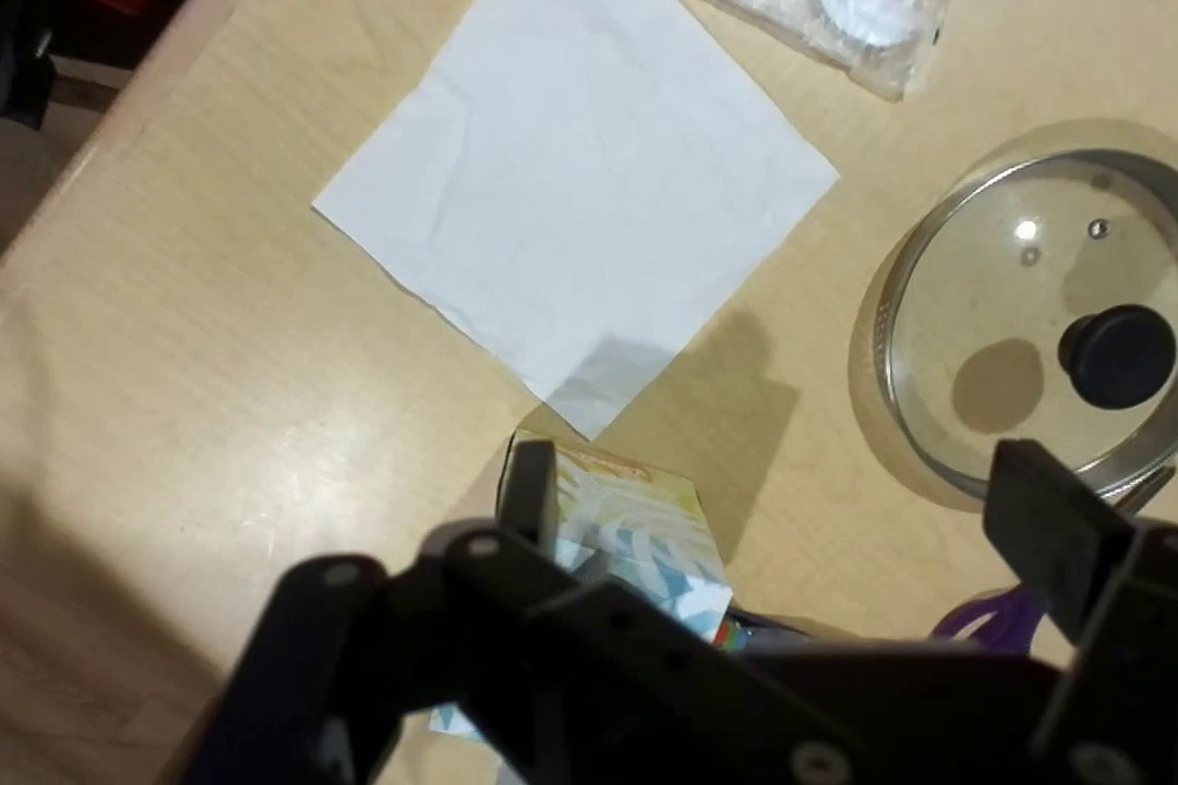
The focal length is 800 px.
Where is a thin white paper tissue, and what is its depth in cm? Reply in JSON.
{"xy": [586, 178], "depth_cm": 43.3}
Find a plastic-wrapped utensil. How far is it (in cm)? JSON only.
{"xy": [872, 36], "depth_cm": 41.1}
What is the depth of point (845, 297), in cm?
46.2
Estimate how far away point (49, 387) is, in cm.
44.3
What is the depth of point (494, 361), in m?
0.457
